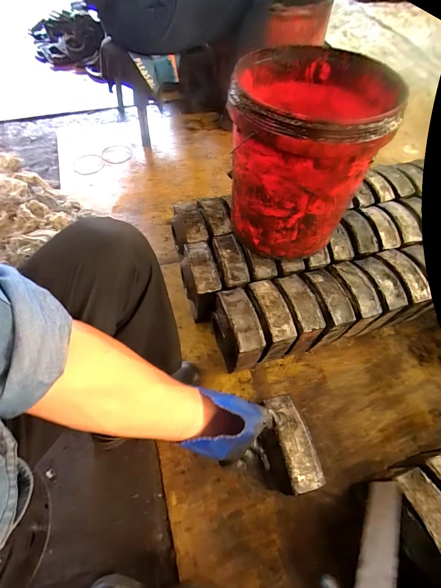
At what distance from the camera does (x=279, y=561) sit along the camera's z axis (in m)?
0.579

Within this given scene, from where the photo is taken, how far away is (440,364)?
2.703 feet

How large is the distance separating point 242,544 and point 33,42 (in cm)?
277.6

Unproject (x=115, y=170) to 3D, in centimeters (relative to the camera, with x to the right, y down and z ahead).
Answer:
(-43.3, -50.7, 121.2)

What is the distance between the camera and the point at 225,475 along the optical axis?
0.648 meters

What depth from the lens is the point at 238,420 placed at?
0.387 metres

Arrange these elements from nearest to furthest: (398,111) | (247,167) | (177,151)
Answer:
(398,111)
(247,167)
(177,151)

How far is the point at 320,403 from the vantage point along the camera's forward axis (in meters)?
0.746

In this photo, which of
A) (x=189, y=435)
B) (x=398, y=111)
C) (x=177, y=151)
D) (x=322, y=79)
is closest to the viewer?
(x=189, y=435)

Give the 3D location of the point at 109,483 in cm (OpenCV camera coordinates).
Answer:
(-23.9, 40.6, 63.4)

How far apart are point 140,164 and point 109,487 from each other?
1123 mm

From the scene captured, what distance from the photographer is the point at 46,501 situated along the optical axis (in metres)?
0.535

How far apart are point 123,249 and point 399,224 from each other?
2.656 ft

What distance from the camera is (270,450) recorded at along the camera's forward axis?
530 mm

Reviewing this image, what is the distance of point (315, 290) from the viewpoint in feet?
2.335

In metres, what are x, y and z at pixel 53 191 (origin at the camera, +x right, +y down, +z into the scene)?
(-0.603, -0.369, 1.063)

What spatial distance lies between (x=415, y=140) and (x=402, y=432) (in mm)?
1494

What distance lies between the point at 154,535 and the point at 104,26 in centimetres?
161.4

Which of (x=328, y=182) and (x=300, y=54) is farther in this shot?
(x=300, y=54)

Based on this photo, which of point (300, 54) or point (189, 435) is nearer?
point (189, 435)

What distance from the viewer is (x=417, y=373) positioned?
80.6 centimetres

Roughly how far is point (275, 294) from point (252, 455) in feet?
1.109

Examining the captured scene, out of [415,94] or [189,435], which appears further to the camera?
[415,94]
